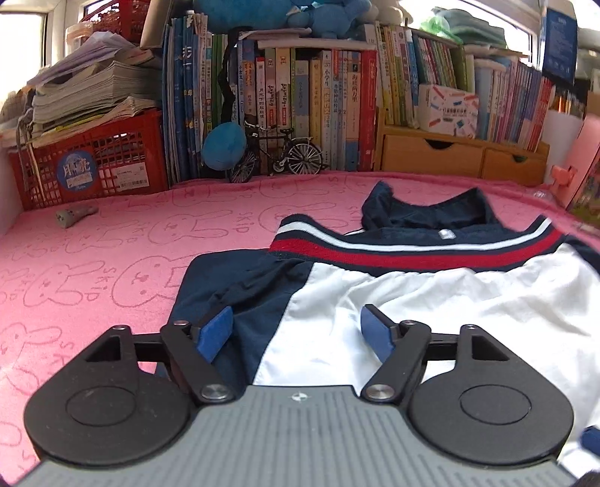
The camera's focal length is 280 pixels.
1. How much farther into the scene does the point at (524,205) lie than the point at (479,344) in inches?
12.9
2. Is the point at (401,47) in excess of 29 inches from the lens? Reply YES or NO.
NO
3. Estimate how far from the lens the point at (189,200) is. [inches]
14.6
4. From this vantage point, how far off is the point at (240,205) in inches?
14.2
5. Is the point at (174,173) at less than 29 inches from the camera? Reply YES or NO.
YES
6. What is the direct line distance between the point at (524,205) and the point at (479,344) in inches?
19.9
